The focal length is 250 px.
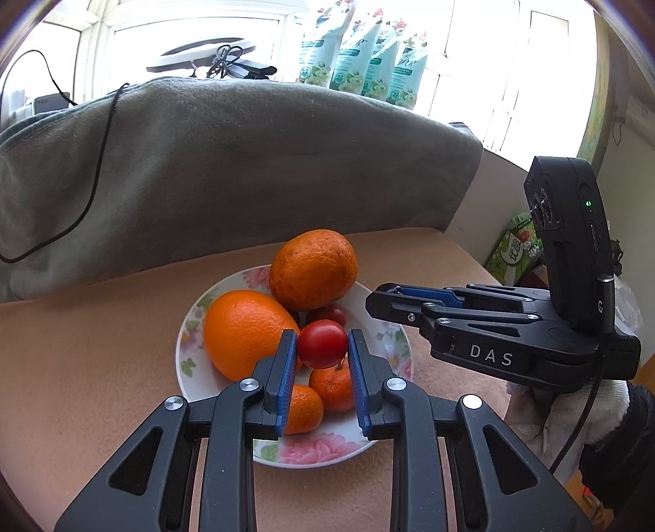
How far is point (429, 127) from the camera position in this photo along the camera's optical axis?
263 millimetres

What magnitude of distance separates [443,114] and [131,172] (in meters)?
1.524

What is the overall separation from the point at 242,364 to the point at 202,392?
0.043 meters

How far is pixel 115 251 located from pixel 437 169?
40.3 centimetres

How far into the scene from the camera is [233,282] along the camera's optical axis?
0.709 ft

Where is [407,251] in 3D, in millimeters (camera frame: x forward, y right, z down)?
(341, 120, -29)

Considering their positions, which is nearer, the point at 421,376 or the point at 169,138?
the point at 169,138

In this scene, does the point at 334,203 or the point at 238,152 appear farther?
the point at 334,203

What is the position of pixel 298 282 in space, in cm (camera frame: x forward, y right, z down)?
(17.1, -1.7, 0.7)

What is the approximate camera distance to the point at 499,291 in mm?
147

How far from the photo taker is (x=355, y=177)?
27.1 cm

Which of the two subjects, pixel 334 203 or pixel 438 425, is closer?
pixel 438 425

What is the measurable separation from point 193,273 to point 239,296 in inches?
4.27

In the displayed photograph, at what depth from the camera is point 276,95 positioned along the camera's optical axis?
0.572 feet

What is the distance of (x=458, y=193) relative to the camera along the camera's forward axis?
0.368 metres

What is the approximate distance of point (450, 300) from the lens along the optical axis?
0.157 metres

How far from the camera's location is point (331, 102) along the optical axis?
19.9 cm

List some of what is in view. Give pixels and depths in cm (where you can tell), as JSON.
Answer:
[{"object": "floral plate", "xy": [315, 450], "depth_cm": 12.5}, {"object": "peach cloth", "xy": [90, 368]}, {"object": "red cherry tomato", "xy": [322, 343], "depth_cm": 10.8}]
